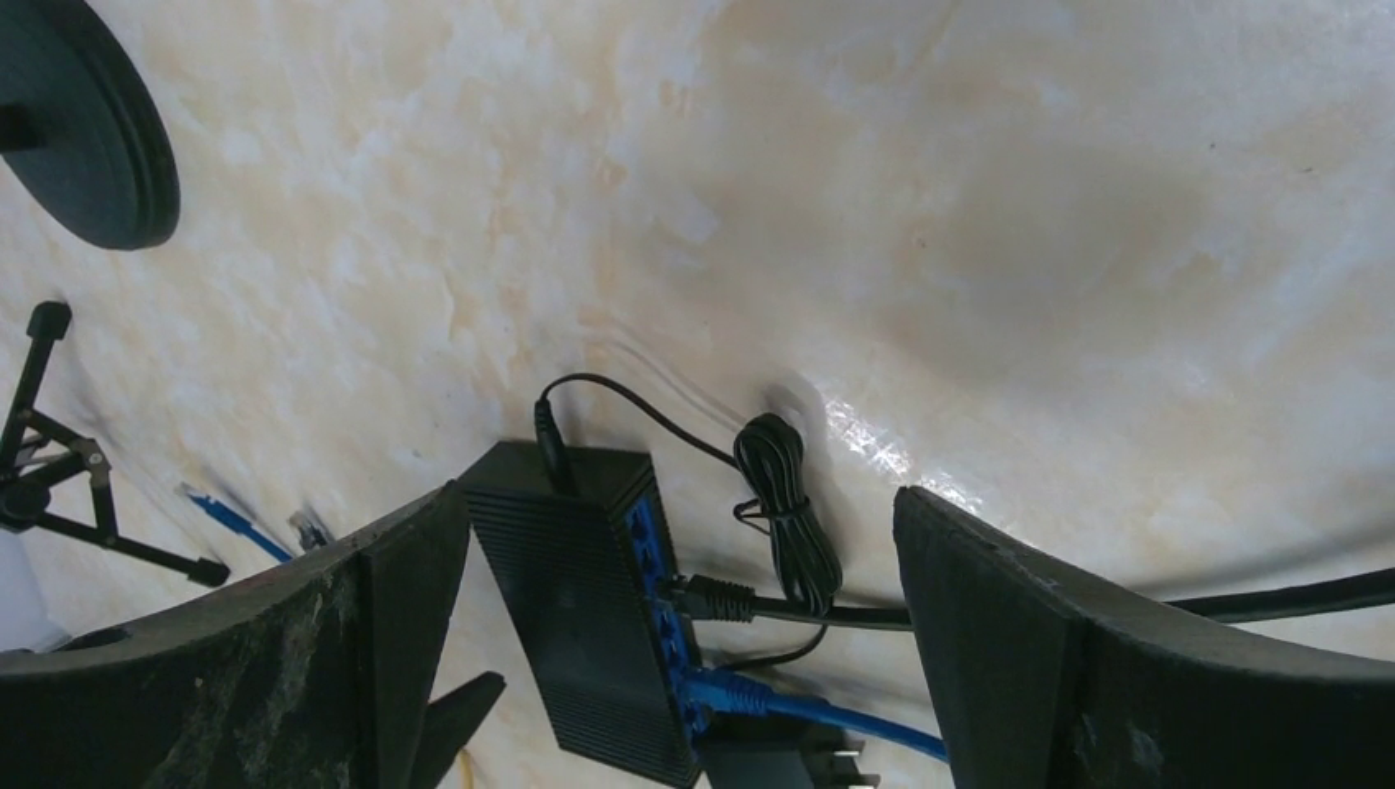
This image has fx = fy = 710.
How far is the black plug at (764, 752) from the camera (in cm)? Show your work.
Real size ~ 5.8 cm
Edges: (698, 752), (859, 752)
Size in the image = 859 - 698 = 161 px
Depth = focal length * real size / size in the image = 710 * 5.8 / 161 = 25.6 cm
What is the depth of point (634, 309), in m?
0.211
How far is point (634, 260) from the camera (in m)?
0.203
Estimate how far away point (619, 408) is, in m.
0.233
